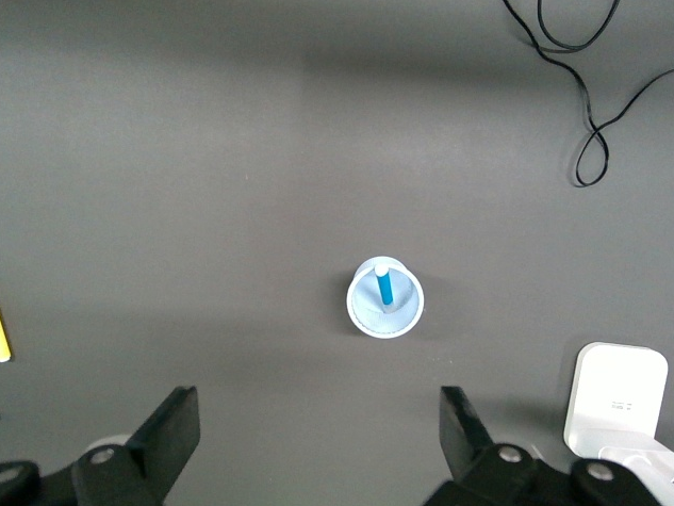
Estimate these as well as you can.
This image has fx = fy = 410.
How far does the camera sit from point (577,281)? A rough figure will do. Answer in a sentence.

Point (577,281) lies at roughly 57 cm from the camera.

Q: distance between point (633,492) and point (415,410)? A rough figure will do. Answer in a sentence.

The distance of point (633,492) from point (415,410) is about 54 cm.

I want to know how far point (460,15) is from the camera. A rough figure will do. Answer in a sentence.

Point (460,15) lies at roughly 54 cm from the camera.

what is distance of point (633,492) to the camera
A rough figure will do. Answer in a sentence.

Along the camera's viewing axis, point (633,492) is 9 cm out.

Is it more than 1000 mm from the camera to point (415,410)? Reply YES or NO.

NO.

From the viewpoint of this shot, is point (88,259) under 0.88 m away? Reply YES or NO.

YES.

